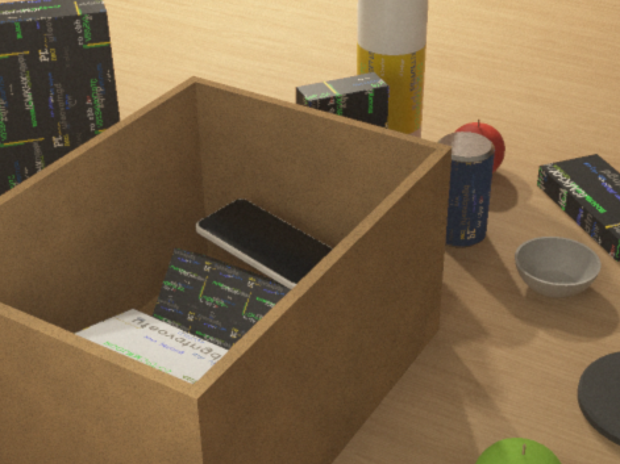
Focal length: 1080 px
What distance separates the bottle seen at (395, 25) from the camera?
Approximately 1306 millimeters.

What distance separates the phone seen at (263, 241) from the camera?
Approximately 1043 millimeters.

What distance separates the can seen at (469, 188) from the camera?
Approximately 1201 millimeters.

What distance separates the box seen at (19, 87) from the camera?
Approximately 1144 millimeters.

What distance separates point (11, 179) from the camera?
Approximately 1199 millimeters.

What distance separates point (228, 159) from the camera?
Approximately 1151 millimeters.

